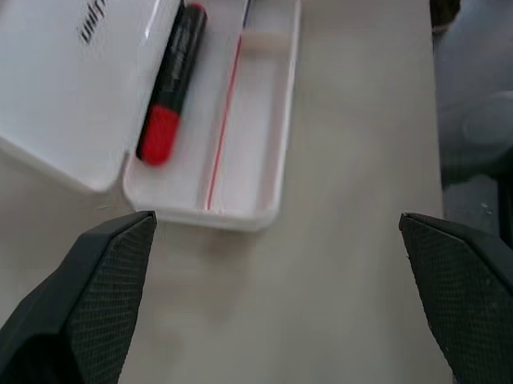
the red marker at 171,83 - width: 0.02 meters
the red marker at 171,83 depth value: 0.23 meters
